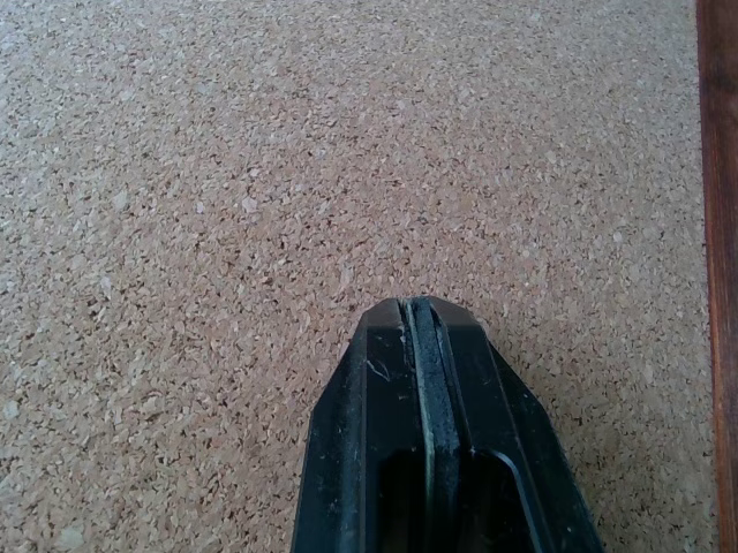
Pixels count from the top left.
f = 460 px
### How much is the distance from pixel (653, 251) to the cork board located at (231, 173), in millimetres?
roughly 114 mm

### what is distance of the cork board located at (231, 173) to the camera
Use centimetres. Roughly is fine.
roughly 12 cm

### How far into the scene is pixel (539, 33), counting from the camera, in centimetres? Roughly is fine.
roughly 16 cm

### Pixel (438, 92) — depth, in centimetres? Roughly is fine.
roughly 14 cm

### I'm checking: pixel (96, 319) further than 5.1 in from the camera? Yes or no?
no

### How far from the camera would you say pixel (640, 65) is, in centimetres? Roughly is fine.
roughly 15 cm

